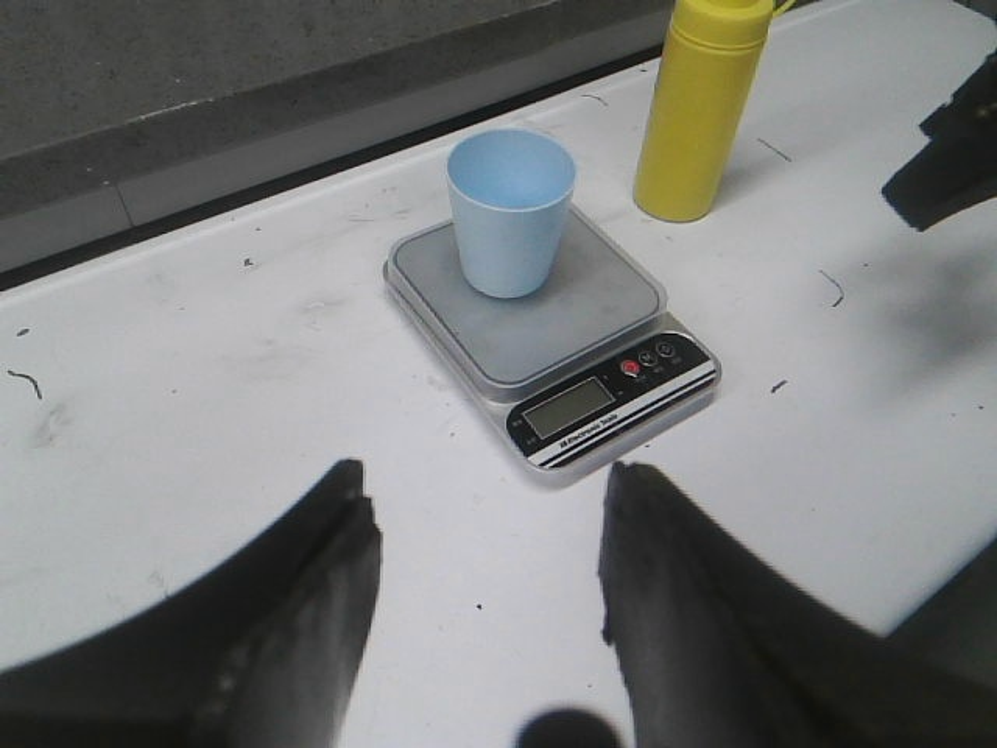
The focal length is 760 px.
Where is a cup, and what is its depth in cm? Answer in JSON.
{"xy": [510, 178], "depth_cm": 46.5}
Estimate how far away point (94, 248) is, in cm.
55.6
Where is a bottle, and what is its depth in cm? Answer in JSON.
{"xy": [714, 39], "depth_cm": 47.8}
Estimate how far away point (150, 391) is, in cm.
47.1
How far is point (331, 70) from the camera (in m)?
0.551
